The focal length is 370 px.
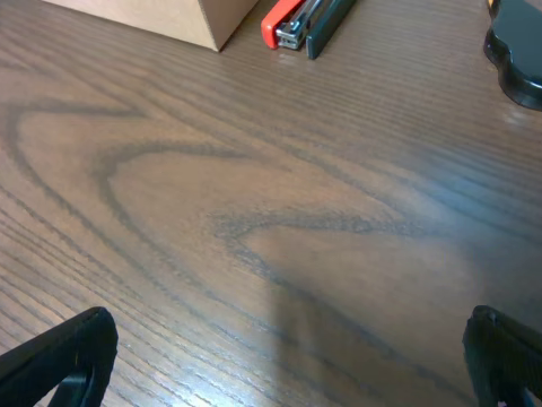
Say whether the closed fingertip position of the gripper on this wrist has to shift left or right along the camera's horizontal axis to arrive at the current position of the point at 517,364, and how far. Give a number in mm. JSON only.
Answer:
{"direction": "right", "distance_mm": 45}

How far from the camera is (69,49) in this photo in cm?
28.6

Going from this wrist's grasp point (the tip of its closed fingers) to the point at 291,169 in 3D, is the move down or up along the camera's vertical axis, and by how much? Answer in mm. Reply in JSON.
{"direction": "up", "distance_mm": 54}

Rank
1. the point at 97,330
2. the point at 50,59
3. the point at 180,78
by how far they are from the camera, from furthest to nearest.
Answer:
the point at 50,59 > the point at 180,78 > the point at 97,330

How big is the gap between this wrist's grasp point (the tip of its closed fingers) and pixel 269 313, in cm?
8.5

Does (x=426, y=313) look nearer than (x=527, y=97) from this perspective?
Yes

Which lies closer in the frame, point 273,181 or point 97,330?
point 97,330

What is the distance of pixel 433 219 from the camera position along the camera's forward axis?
18.4 centimetres

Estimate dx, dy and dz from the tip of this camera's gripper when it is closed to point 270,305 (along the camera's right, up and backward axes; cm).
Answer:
(-0.3, -1.5, -8.4)

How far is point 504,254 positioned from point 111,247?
20.4 centimetres

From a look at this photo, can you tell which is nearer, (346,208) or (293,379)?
(293,379)

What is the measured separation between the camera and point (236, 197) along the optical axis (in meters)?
0.208

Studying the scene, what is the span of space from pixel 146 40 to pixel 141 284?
0.608ft

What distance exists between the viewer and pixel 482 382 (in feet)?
0.269

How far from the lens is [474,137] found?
19.9cm

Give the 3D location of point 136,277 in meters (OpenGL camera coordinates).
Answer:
(-0.072, -0.039, -0.197)

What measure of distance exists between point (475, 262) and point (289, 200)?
0.098m

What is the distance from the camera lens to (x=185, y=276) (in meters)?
0.193

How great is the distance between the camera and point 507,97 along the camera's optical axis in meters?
0.206

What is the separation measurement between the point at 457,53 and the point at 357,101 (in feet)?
0.239

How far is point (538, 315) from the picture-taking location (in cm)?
15.8

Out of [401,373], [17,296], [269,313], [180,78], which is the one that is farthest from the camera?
[180,78]

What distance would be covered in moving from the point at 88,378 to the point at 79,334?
1.3cm

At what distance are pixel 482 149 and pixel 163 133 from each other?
189 mm

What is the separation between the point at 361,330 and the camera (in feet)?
0.549

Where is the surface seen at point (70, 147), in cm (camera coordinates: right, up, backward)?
(-13.1, 3.7, -24.3)

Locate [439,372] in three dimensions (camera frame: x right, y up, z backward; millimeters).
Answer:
(73, -73, -155)
